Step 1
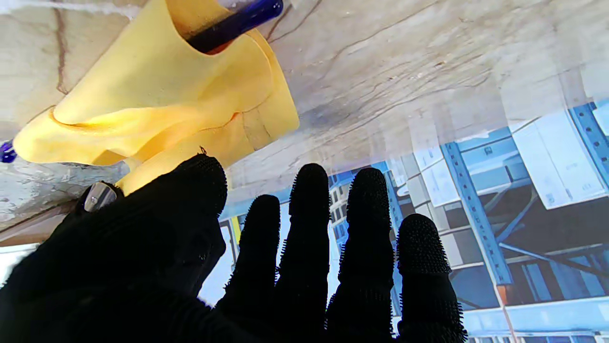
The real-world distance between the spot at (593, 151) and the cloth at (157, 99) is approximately 0.453 meters.
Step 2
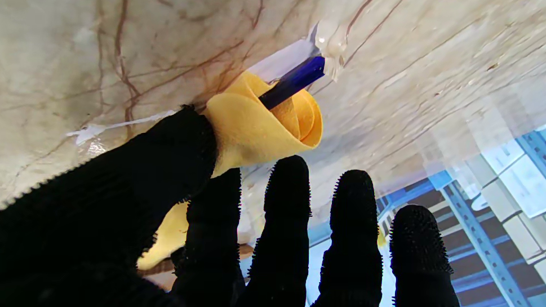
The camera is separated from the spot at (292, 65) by 0.100 meters.
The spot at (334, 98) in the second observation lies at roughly 0.131 meters from the camera.
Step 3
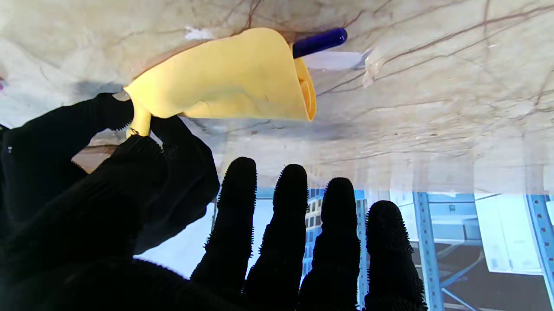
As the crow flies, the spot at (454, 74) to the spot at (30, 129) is 0.215 meters.
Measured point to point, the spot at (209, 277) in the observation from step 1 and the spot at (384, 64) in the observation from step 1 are 0.583 meters apart.
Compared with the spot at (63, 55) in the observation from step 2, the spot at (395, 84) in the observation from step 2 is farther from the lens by 0.066 meters.
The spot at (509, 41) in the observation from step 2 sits 0.134 meters from the camera.
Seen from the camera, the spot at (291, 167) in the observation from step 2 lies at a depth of 0.126 meters.
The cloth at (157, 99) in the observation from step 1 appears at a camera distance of 0.106 meters.
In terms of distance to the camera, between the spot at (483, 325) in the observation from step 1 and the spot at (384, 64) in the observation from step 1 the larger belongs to the spot at (483, 325) in the observation from step 1.
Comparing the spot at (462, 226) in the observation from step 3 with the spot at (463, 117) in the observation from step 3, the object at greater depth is the spot at (462, 226) in the observation from step 3.
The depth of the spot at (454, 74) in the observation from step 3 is 0.113 meters.
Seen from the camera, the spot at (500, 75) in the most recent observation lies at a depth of 0.111 meters.
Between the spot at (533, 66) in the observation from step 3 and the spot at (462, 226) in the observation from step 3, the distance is 0.352 meters.
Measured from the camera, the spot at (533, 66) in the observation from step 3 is 0.103 meters away.
